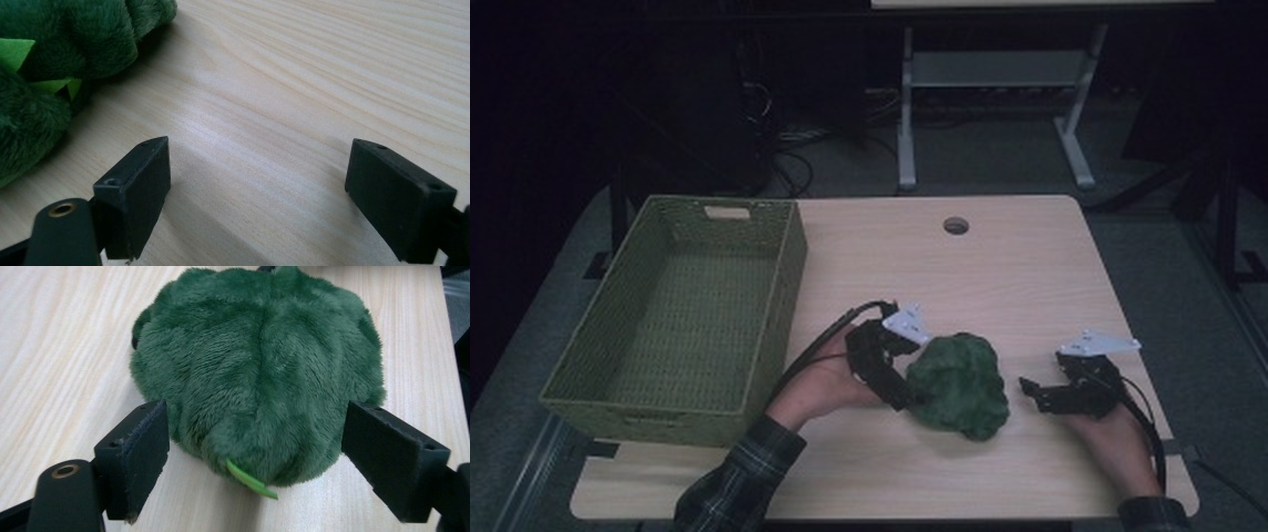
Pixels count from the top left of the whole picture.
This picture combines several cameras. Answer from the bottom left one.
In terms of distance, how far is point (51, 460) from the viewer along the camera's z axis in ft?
0.526

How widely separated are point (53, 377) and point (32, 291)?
0.097 meters

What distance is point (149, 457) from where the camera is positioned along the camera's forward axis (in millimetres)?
80

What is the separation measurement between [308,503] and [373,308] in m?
0.184

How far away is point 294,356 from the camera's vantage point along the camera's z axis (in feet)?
0.372

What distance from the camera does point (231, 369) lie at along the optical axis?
0.106 m

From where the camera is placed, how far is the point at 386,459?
2.99 inches

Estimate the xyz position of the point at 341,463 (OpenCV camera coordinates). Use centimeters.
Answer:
(7.4, 4.5, 16.7)

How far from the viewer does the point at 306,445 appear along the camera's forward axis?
0.111 meters

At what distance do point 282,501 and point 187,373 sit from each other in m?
0.103

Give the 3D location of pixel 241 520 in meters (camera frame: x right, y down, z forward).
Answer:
(0.004, 0.077, 0.152)

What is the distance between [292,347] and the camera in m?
0.114

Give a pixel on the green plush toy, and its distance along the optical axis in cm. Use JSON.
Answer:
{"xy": [261, 370], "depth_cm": 10.7}

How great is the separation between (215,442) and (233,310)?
0.069 m

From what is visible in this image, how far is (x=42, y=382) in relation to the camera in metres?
0.181

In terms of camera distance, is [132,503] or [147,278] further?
[147,278]

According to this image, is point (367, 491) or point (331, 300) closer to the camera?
point (331, 300)

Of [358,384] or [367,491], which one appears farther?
[367,491]
